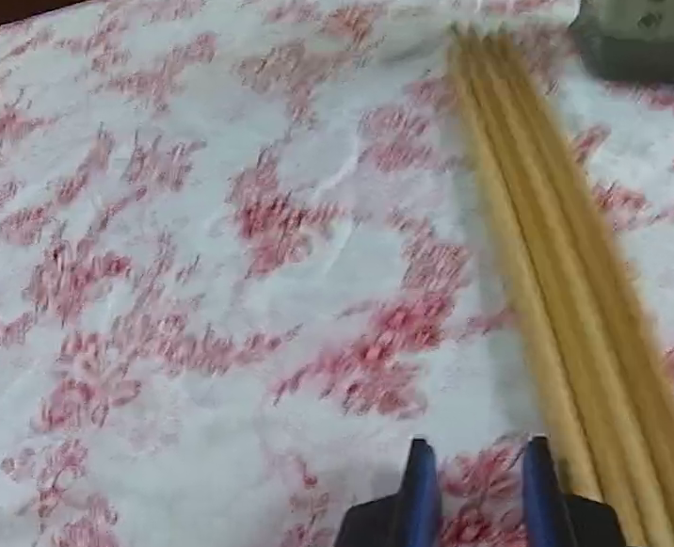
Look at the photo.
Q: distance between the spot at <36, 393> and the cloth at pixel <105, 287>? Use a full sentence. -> The distance separating the spot at <36, 393> and the cloth at pixel <105, 287> is roughly 1.5in.
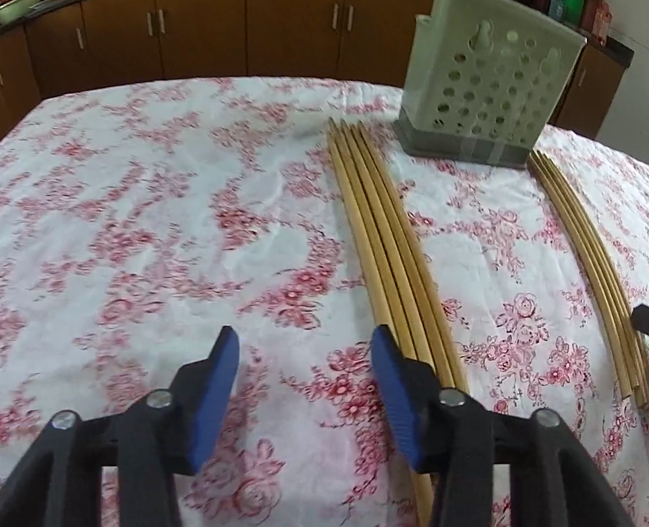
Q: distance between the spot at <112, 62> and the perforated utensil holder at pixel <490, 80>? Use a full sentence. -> The distance separating the spot at <112, 62> and the perforated utensil holder at pixel <490, 80> is roughly 60.1in.
